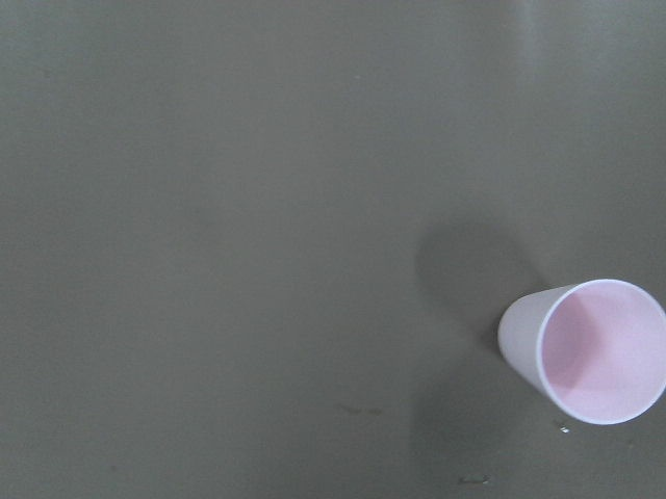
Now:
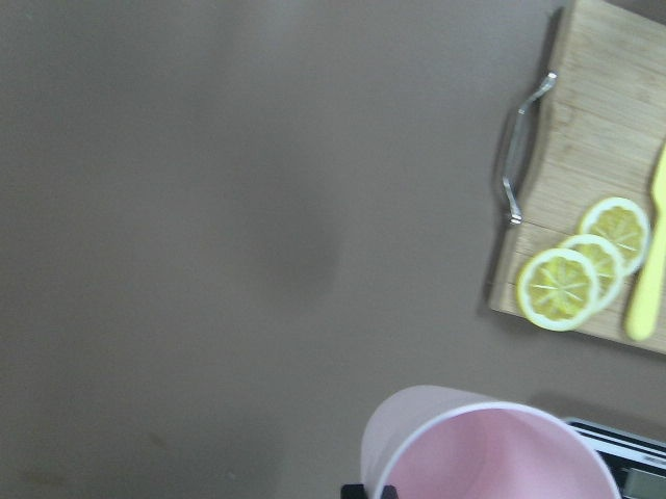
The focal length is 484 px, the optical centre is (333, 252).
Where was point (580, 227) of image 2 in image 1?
out of view
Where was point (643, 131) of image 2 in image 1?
out of view
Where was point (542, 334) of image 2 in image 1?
out of view
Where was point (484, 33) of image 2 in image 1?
out of view
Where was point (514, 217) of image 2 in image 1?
out of view
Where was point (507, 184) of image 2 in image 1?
out of view
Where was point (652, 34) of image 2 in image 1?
out of view
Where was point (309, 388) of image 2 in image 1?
out of view
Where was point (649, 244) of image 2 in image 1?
out of view
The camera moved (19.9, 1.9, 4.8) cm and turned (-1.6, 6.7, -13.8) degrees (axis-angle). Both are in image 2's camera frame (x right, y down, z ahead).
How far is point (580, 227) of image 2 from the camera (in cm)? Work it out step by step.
Same point in image 1: out of view, so can't triangulate
Depth by eye ≈ 34.3 cm
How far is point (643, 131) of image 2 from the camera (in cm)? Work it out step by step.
Same point in image 1: out of view, so can't triangulate
Depth by eye ≈ 35.6 cm
